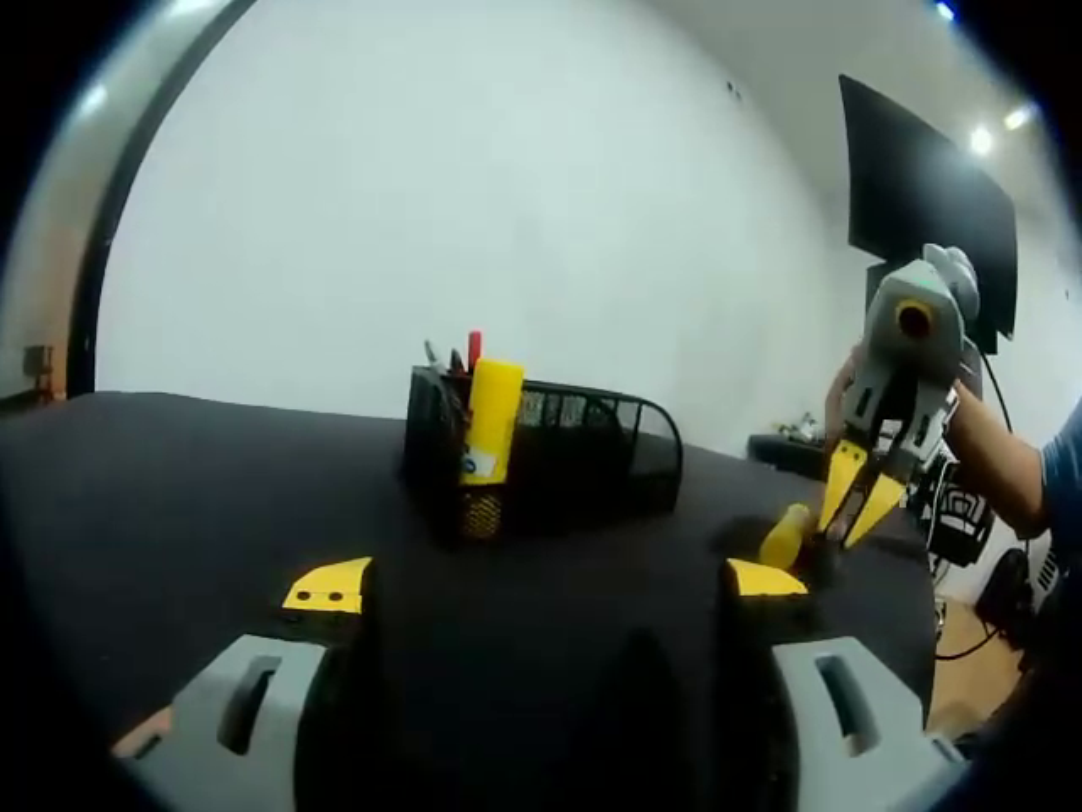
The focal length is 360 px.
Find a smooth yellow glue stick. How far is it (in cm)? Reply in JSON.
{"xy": [489, 420], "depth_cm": 20.7}
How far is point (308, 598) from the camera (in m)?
0.077
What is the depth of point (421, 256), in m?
0.547
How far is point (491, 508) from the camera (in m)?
0.218
